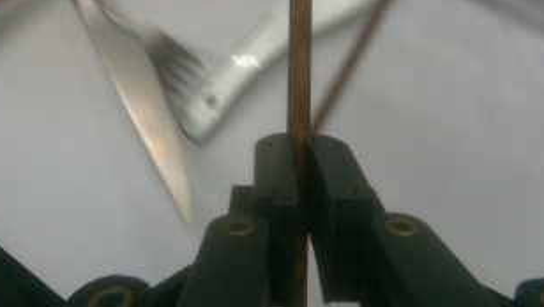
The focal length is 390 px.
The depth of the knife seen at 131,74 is 17.3 cm.
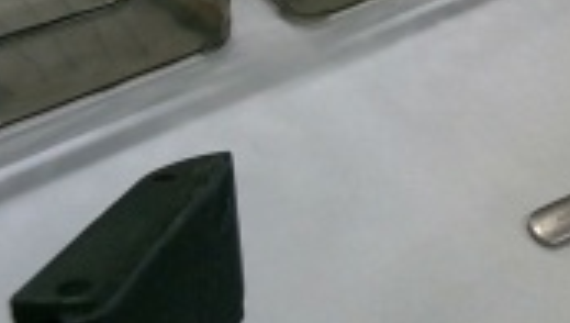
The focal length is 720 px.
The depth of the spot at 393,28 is 26.3 cm.
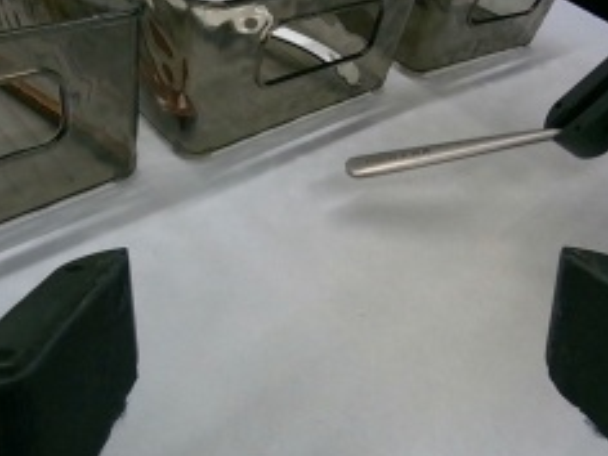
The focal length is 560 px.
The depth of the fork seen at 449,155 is 26.5 cm.
